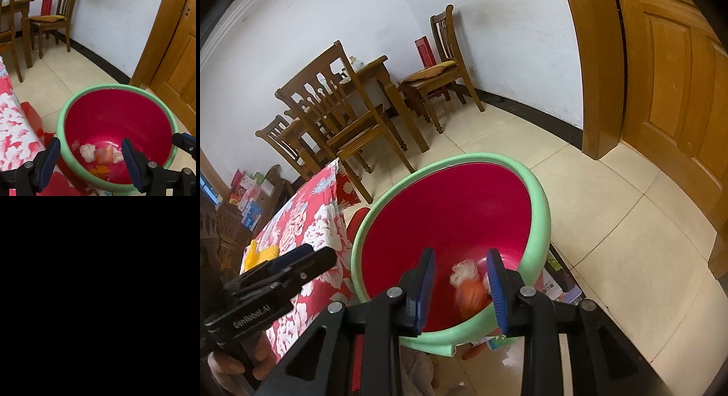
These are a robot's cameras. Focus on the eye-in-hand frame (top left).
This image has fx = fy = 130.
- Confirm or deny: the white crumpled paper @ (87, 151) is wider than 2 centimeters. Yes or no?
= Yes
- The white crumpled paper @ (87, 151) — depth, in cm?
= 40.1
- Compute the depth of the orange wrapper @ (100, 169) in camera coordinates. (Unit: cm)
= 36.7
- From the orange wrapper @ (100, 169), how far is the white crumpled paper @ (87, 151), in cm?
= 7.4
